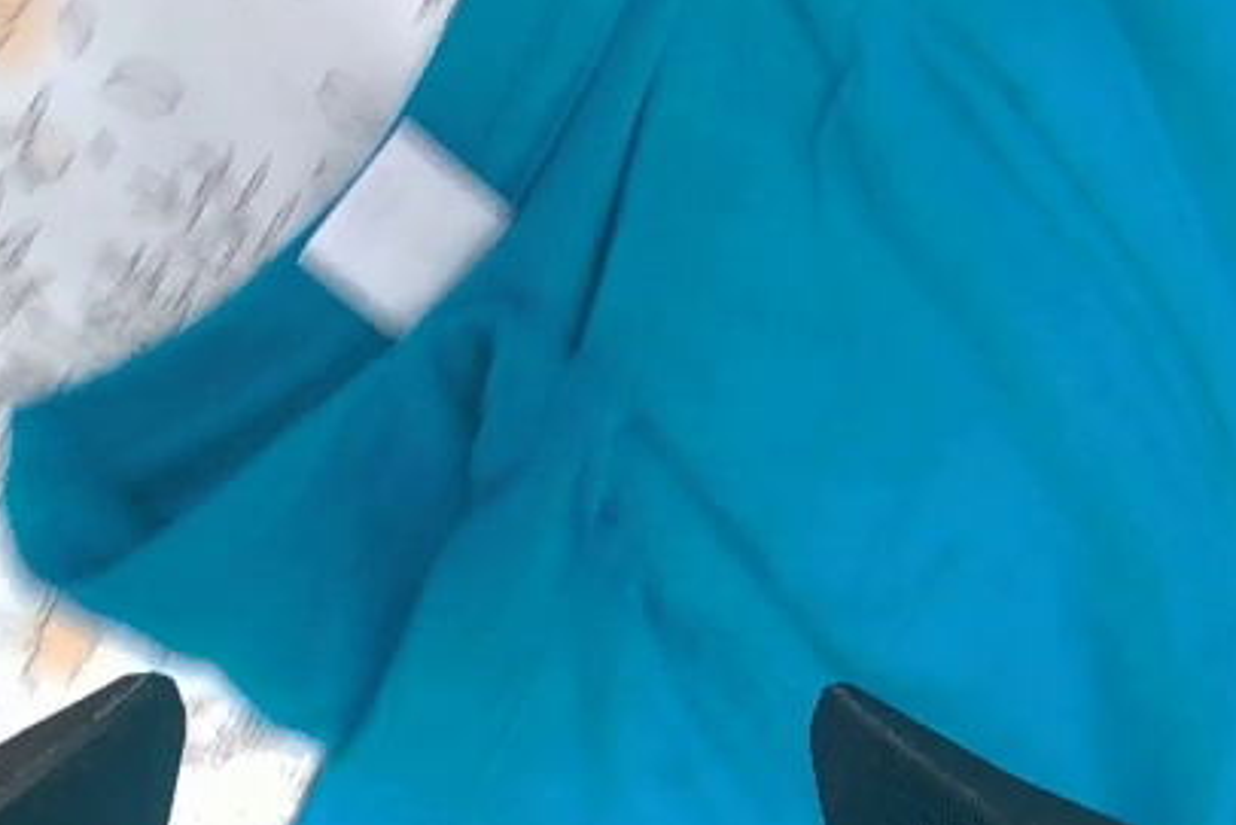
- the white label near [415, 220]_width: 28 mm.
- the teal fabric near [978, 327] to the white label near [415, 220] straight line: 97 mm.
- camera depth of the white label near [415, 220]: 187 mm.
